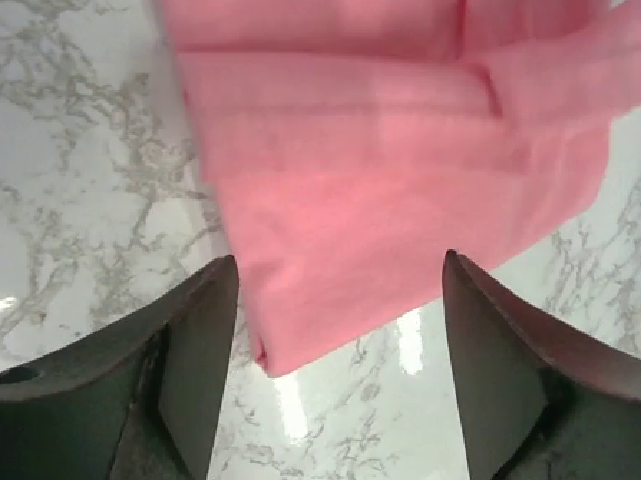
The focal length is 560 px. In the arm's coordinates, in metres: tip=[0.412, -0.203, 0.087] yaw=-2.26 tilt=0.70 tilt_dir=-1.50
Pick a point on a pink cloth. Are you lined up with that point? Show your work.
Pink cloth: pixel (458, 111)
Going straight down, the gripper lands at: (244, 188)
Offset right in the picture: about 0.075 m
Offset up in the picture: about 0.023 m
Picture right, in the arm's axes = (cos(yaw), sin(yaw)) = (cos(-2.26), sin(-2.26)) = (-0.636, -0.772)
Picture up, in the arm's axes = (-sin(yaw), cos(yaw)) = (0.772, -0.636)
Move = offset right * picture right + offset up * picture up = 0.075 * (-0.636, -0.772) + 0.023 * (0.772, -0.636) = (-0.030, -0.073) m
Target = tip + move = (0.412, -0.203) + (-0.030, -0.073) = (0.382, -0.276) m
Distance to move = sqrt((-0.030)^2 + (-0.073)^2) = 0.079 m
Lined up (within 0.02 m)? 0.079 >= 0.02, so no
